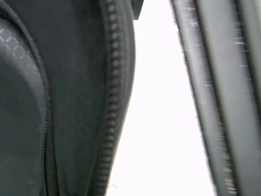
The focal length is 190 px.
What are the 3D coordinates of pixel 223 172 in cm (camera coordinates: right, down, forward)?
(8.1, 6.5, 20.2)

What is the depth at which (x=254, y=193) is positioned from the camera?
0.665ft

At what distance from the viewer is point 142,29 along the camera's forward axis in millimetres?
183

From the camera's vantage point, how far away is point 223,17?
184 millimetres

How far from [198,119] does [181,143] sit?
0.027 meters

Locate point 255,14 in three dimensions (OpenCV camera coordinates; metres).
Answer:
(0.096, -0.063, 0.184)

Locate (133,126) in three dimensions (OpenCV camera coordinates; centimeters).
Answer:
(0.1, 2.7, 19.5)

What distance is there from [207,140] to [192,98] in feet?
0.128

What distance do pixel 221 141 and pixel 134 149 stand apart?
7.8 cm

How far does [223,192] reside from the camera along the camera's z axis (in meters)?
0.204

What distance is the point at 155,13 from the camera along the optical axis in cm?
18.2

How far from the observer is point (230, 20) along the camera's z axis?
0.606 feet

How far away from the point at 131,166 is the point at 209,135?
76 mm

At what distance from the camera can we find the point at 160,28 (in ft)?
0.604

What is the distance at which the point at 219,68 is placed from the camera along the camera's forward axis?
189 mm

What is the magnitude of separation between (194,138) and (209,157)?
0.070 ft

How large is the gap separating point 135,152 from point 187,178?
5.4 cm

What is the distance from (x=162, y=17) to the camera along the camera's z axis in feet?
0.600
